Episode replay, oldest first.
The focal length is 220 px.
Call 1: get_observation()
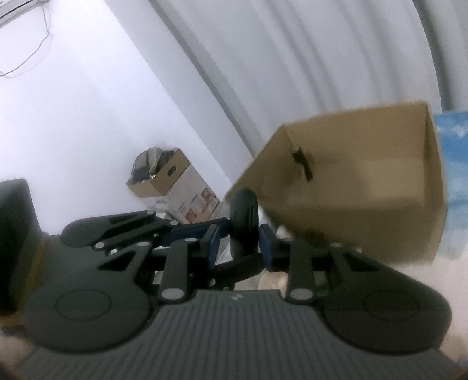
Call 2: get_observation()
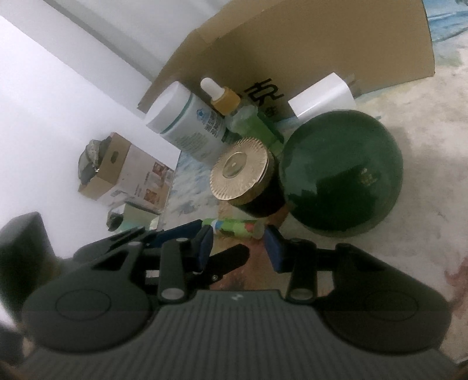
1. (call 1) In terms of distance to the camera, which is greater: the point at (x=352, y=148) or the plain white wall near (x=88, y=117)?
The plain white wall near (x=88, y=117).
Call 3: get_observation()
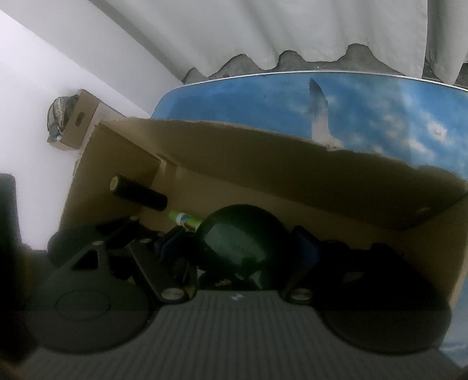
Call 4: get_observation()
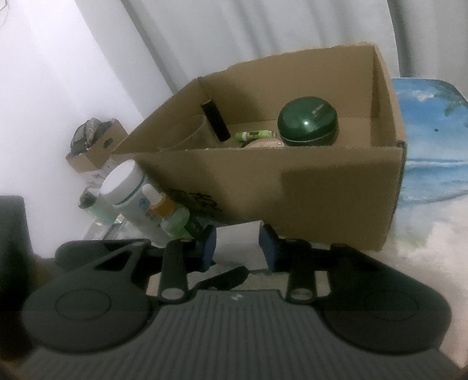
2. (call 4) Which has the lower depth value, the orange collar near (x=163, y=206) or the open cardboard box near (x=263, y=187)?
The open cardboard box.
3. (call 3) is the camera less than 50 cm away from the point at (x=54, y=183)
No.
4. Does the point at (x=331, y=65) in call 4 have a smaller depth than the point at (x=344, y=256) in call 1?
No.
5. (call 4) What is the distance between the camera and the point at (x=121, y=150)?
About 27.9 cm.
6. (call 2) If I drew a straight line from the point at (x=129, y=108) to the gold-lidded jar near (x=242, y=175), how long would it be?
About 108.9 cm.
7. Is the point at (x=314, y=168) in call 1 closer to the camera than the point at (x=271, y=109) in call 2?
No.
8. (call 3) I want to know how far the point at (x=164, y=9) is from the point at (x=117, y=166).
About 89.2 cm.
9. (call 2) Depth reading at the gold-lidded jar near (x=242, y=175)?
About 15.3 cm.
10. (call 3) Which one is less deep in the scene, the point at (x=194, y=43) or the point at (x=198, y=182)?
The point at (x=198, y=182).
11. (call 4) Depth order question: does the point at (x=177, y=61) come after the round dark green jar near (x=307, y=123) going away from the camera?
Yes.
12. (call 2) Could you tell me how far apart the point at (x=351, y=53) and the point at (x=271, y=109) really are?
About 9.8 cm.
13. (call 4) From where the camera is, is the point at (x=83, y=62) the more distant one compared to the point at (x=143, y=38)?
No.
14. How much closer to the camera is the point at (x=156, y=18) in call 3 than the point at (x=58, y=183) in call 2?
34.4 cm.
